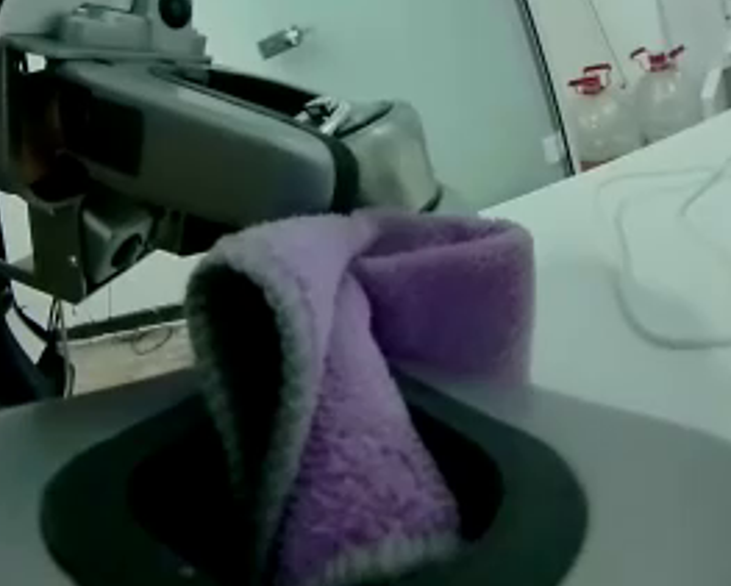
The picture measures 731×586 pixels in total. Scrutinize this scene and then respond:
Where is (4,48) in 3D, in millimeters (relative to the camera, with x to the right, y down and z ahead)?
(-116, -69, 89)

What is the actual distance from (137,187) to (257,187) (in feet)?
0.128

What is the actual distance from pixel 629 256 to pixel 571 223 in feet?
0.185

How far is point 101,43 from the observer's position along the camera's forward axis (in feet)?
0.366

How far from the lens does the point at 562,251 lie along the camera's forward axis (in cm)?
25.2

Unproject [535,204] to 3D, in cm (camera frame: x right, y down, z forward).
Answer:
(12.9, -6.1, 30.7)

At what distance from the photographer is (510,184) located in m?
1.449

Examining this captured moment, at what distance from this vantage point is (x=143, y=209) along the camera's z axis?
154 mm

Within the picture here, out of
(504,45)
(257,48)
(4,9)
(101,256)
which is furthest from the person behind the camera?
(257,48)

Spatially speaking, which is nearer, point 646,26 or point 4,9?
point 4,9

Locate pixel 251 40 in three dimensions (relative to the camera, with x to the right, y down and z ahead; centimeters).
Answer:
(-41.3, -89.9, 129.1)

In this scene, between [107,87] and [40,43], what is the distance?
0.039 meters

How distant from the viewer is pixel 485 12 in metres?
1.097

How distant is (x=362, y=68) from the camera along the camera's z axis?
1300 mm

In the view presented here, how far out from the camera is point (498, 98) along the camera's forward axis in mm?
1266

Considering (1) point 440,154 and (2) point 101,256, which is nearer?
(2) point 101,256

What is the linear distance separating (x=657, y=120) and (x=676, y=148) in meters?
1.378

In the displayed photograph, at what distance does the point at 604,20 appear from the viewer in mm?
1284

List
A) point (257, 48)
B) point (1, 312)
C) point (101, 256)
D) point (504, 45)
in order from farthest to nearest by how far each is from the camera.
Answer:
point (257, 48)
point (504, 45)
point (1, 312)
point (101, 256)

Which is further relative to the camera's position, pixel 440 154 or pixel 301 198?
pixel 440 154

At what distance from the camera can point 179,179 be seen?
0.099 metres

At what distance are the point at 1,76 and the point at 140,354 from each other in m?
2.007

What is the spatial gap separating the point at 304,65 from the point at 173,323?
1.379 m
